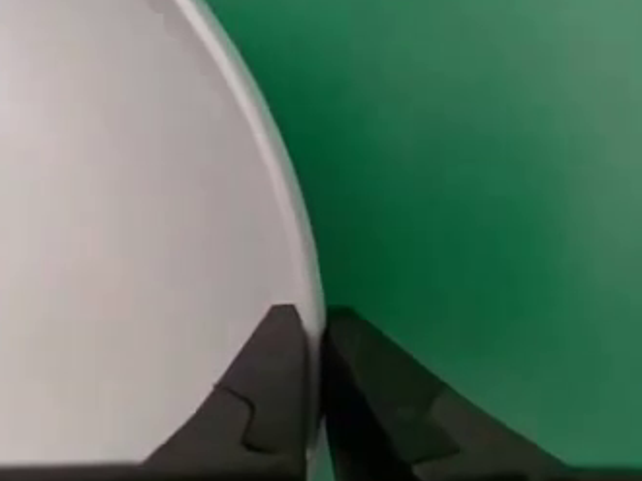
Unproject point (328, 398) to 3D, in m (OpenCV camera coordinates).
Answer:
(0.001, 0.023, 0.092)

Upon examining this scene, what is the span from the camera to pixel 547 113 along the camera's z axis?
0.449 ft

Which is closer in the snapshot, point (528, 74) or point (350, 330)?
point (350, 330)

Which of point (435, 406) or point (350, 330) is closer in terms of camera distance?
point (435, 406)

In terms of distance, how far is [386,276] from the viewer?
0.491 feet

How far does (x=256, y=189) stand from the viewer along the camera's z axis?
118 millimetres

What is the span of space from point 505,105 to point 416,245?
0.117 ft

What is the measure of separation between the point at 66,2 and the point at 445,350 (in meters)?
0.110

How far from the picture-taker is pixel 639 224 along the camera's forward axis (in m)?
0.135

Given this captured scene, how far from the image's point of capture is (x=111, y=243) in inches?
5.03

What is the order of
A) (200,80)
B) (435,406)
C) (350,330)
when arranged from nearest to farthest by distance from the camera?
(435,406) < (350,330) < (200,80)

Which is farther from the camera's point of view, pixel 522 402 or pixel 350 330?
pixel 522 402

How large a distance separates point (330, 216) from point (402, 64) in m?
0.038

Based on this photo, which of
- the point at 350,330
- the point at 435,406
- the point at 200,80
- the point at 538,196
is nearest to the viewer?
the point at 435,406

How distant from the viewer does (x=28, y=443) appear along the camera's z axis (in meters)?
0.139

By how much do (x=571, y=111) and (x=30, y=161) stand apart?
0.114 meters

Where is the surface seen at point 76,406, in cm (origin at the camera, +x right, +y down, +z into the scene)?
(-5.4, 3.7, 13.5)

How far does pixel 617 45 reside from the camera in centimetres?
13.2

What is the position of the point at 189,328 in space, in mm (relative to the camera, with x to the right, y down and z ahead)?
(-27, 18, 126)

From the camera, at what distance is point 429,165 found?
14.5cm

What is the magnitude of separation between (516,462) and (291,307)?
0.046 m

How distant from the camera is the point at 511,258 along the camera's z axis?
0.466ft

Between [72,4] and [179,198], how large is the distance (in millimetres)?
44
